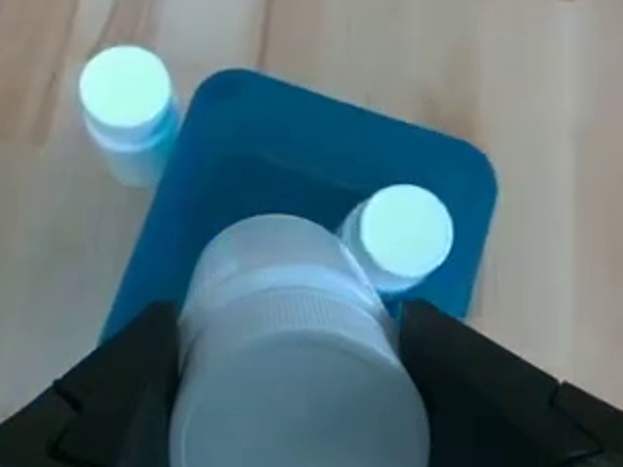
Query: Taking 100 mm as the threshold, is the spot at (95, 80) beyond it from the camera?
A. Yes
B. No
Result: A.
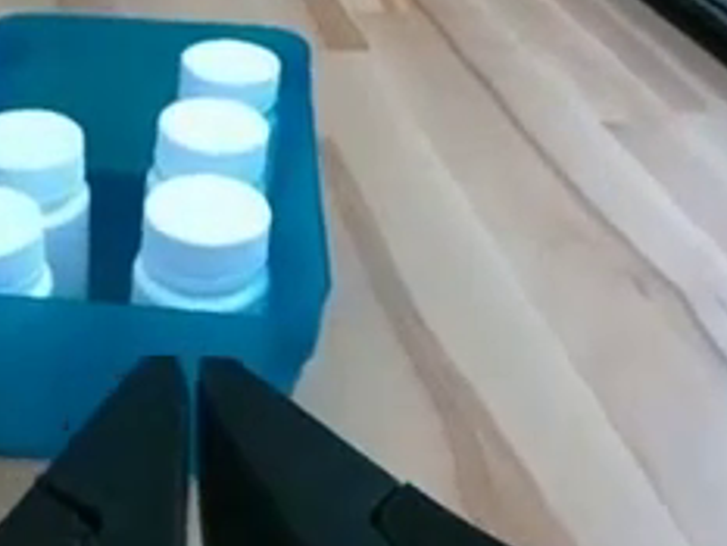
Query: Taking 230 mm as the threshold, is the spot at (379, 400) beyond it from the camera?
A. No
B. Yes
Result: B.
